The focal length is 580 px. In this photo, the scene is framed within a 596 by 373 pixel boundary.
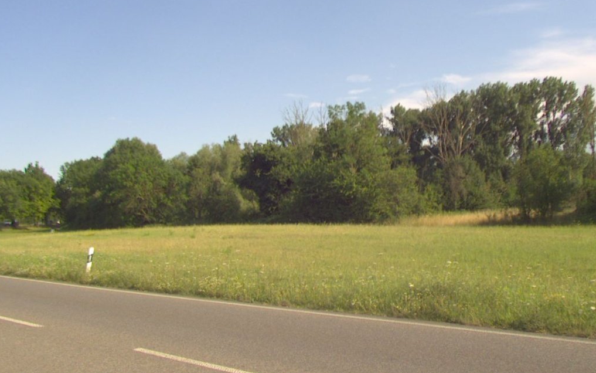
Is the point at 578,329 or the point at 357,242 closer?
the point at 578,329

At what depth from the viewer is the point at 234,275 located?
14.9 meters

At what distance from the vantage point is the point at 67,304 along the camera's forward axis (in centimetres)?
1237

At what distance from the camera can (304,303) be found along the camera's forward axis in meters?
11.1

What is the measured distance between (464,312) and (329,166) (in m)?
54.4

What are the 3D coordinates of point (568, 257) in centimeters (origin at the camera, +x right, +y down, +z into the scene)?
(774, 196, 1639)

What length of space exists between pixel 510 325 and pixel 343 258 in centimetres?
1096

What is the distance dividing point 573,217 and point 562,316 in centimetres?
3889

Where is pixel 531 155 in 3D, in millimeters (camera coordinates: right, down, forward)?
(17988, -2316, 44704)

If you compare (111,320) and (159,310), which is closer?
(111,320)

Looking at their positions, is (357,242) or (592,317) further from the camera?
(357,242)

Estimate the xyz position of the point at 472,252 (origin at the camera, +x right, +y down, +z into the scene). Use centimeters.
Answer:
(571, 210, 1887)

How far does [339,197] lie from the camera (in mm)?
61254

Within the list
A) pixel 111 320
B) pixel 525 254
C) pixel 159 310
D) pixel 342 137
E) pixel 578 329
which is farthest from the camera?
pixel 342 137

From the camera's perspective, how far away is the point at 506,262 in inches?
593

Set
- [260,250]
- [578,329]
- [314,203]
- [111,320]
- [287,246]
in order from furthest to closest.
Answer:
[314,203], [287,246], [260,250], [111,320], [578,329]

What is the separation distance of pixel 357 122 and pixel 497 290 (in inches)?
2058

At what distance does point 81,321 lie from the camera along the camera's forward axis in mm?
9889

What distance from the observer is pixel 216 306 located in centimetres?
1142

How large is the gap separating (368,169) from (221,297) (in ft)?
171

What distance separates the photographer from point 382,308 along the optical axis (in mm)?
9974

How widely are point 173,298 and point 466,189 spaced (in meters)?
66.0

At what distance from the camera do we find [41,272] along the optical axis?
19903 mm
